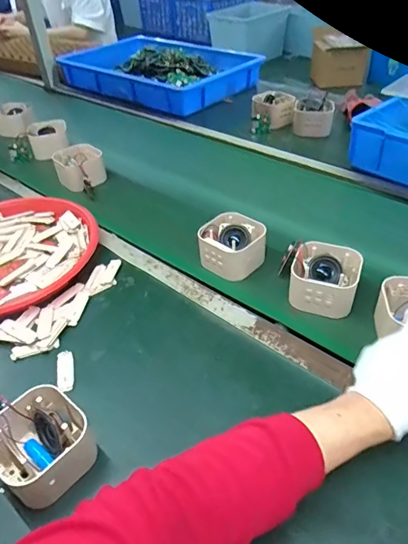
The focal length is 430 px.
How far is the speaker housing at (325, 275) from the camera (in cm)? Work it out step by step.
Opposite edges: (331, 244), (315, 315)
Actual span ≈ 10.1 cm
Span in the image = √((331 - 315)² + (315 - 244)²) = 73 px
Depth = focal length × actual span / span in the image = 430 × 10.1 / 73 = 59.5 cm
